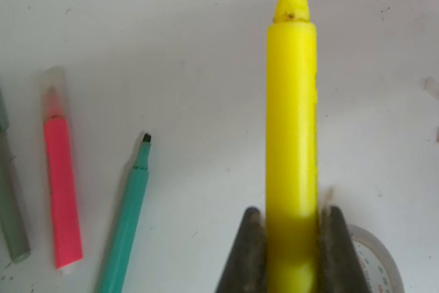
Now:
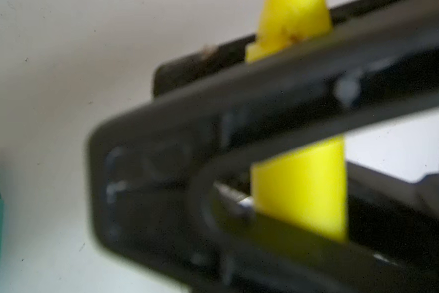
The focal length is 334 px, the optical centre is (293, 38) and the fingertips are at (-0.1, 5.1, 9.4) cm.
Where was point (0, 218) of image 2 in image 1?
[144, 185]
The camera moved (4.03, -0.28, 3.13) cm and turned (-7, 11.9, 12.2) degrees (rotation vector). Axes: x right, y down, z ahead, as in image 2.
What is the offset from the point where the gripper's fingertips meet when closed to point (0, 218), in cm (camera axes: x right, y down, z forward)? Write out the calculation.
In image 1: (144, 185)
Lens distortion: small
Corrected for the turn = (144, 185) rotated by (7, -11.9, -12.2) degrees = (97, 189)
Shift in x = 97 - 0 = 97 px
Pixels from centre = 97 - 293 = -196 px
Depth = (focal length × move right - pixels from centre × move ahead) / shift = (334 × 4.03 - (-196) × 3.13) / 97 = (1346.02 - (-613.48)) / 97 = 1959.5 / 97 = 20.2 cm
Right of the camera ≈ -17.8 cm
Down from the camera ≈ 10.2 cm
Offset = (right, down, depth) - fingertips = (-17.8, 10.2, 20.2) - (-0.1, 5.1, 9.4) = (-17.7, 5.1, 10.8) cm
Between the fingers? no
